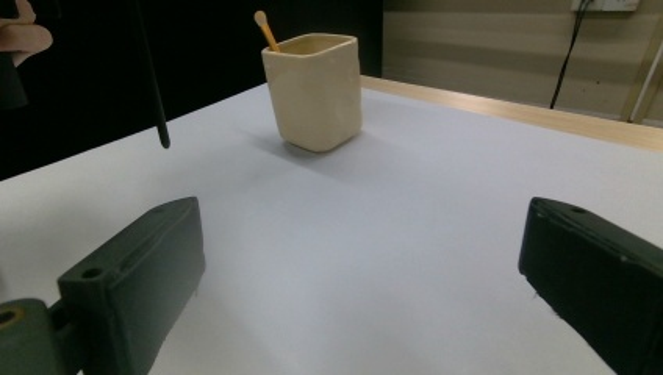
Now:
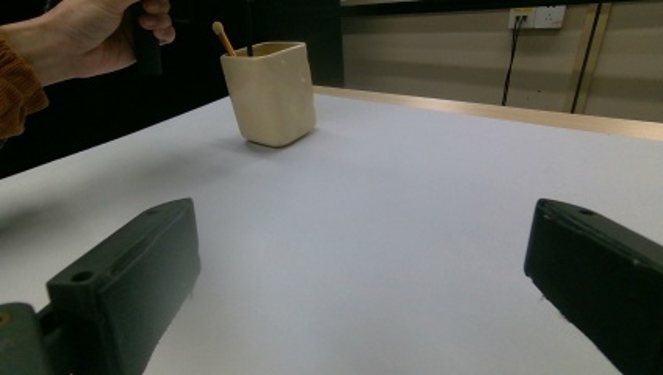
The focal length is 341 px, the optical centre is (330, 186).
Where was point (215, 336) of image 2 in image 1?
out of view
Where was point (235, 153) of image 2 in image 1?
[273, 156]
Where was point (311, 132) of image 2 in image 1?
[356, 135]
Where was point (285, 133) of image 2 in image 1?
[328, 138]
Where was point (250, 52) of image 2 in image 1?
[293, 44]
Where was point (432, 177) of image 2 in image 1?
[497, 208]
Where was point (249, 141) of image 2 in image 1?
[289, 142]
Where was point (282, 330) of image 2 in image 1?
out of view
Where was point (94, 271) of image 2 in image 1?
on the gripper
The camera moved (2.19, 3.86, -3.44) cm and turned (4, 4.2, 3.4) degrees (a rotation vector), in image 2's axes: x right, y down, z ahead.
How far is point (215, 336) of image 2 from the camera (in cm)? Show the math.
Match in image 1: out of view, so can't triangulate
Depth by eye ≈ 20.2 cm
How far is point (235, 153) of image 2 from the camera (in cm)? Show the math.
Match in image 1: (273, 156)
Lens distortion: small
With the camera's turn undone = (273, 156) rotated by (-4, -4.2, -3.4) degrees = (246, 184)
Parallax in y = 184 − 153 = 31 px
Pixels from centre = 184 − 186 = -2 px
Depth = (focal length × move down − pixels from centre × move ahead) / parallax = (341 × 3.86 − (-2) × (-3.44)) / 31 = (1316.26 − 6.88) / 31 = 1309.38 / 31 = 42.2 cm
